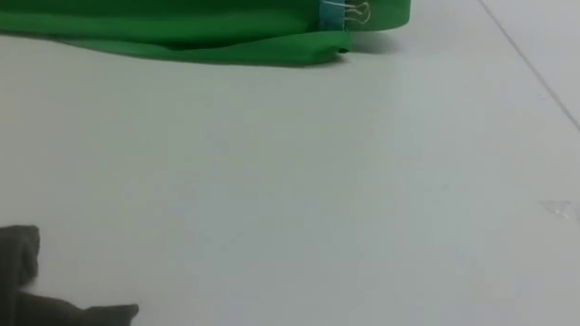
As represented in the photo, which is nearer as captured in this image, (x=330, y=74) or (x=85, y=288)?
(x=85, y=288)

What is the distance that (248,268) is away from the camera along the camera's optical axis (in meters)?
0.427

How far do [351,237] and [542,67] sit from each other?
1.079 ft

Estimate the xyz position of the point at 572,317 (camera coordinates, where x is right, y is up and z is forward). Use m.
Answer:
(0.137, -0.075, 0.407)

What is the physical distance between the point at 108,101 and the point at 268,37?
15.5 cm

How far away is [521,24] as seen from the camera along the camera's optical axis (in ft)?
2.615

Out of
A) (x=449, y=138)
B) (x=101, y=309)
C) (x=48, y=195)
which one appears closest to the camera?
(x=101, y=309)

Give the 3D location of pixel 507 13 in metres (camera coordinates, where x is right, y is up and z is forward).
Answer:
(0.209, 0.143, 0.823)

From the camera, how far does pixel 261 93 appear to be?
0.604 m

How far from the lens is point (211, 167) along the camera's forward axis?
1.674ft

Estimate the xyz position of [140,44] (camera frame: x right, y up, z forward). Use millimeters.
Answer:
(-113, 89, 657)

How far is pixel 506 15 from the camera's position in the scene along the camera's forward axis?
81.7 centimetres

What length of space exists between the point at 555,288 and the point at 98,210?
24.2cm

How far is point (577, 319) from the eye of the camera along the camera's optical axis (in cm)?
40.6

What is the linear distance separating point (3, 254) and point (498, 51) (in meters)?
0.478

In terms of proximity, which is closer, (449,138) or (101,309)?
(101,309)

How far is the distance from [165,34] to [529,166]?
0.957 feet

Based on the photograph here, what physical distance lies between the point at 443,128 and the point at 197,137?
0.553 ft

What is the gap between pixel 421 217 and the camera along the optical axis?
47.9cm

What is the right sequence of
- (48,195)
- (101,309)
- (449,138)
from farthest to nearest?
(449,138) → (48,195) → (101,309)

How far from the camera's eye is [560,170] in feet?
1.795

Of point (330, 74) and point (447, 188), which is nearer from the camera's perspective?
point (447, 188)

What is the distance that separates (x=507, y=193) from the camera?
1.680ft
